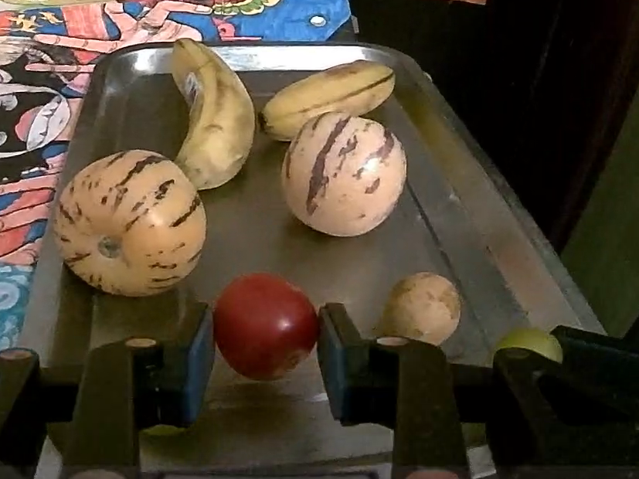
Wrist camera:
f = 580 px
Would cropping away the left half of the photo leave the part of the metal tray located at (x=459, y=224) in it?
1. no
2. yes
2. yes
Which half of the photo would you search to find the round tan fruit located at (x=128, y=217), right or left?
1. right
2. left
2. left
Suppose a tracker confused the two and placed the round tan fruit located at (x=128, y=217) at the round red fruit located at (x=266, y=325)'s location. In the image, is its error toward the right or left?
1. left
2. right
2. right
